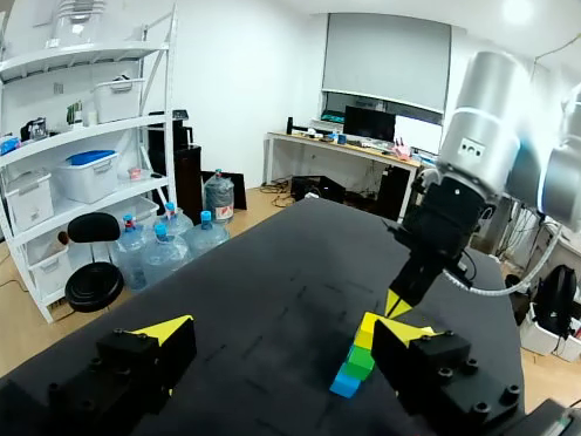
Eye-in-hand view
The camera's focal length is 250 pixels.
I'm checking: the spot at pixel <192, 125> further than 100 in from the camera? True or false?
false
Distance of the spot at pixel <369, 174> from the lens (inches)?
around 117.3 in
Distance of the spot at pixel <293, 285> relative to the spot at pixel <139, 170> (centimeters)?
around 144.6 cm
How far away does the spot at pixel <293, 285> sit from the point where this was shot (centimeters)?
around 43.2 cm
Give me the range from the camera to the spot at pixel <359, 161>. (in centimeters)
around 298.4 cm
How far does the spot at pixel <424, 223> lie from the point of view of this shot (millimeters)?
around 240 mm
